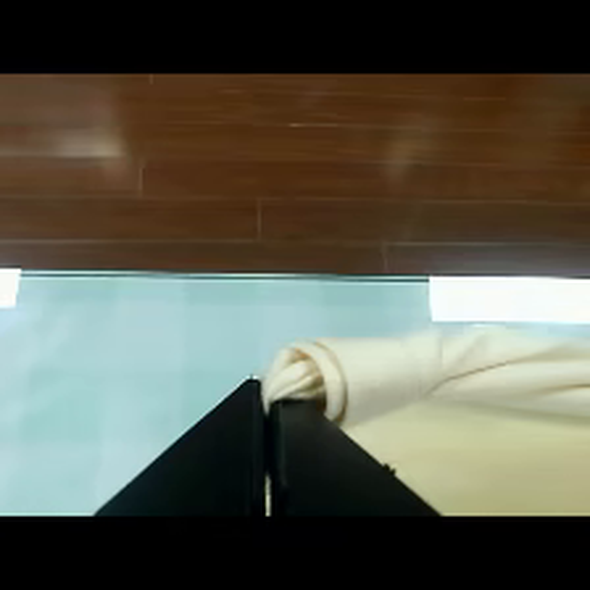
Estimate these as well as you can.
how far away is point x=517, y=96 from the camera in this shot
484mm
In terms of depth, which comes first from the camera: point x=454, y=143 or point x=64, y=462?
Point x=64, y=462
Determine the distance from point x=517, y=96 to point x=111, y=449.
393mm
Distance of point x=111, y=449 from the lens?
303mm
